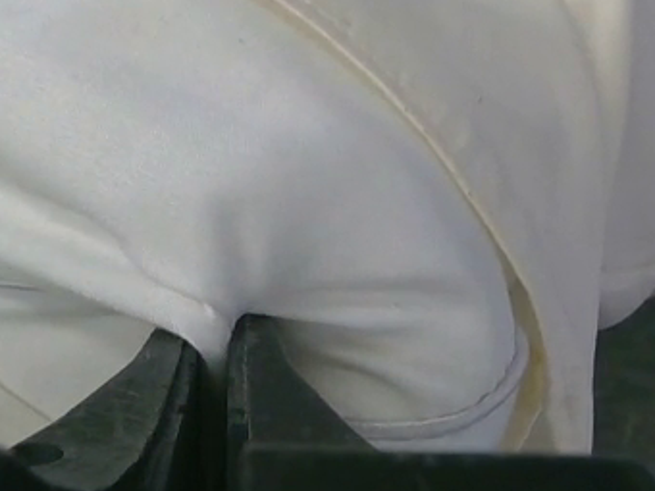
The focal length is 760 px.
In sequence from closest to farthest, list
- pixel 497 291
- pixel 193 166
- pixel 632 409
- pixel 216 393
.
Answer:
pixel 216 393, pixel 193 166, pixel 497 291, pixel 632 409

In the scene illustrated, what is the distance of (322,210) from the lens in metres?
0.13

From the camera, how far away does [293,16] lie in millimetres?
141

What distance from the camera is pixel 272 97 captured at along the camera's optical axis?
0.13m

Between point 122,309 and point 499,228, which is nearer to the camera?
point 122,309

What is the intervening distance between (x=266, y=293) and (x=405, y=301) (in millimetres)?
26

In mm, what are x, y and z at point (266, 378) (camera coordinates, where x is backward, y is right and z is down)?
(-100, -8, 17)

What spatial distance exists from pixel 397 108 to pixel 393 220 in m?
0.02

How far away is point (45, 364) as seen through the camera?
0.15m

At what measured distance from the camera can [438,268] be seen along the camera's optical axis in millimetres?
140

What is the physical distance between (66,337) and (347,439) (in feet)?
0.27

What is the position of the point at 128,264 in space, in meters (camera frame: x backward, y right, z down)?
(-0.127, -0.034, 0.003)

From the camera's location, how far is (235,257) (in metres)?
0.13

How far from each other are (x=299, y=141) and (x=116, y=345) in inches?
2.06

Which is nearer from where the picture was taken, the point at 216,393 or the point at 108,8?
the point at 216,393

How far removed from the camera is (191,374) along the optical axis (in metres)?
0.10

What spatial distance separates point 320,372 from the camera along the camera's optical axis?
0.458ft
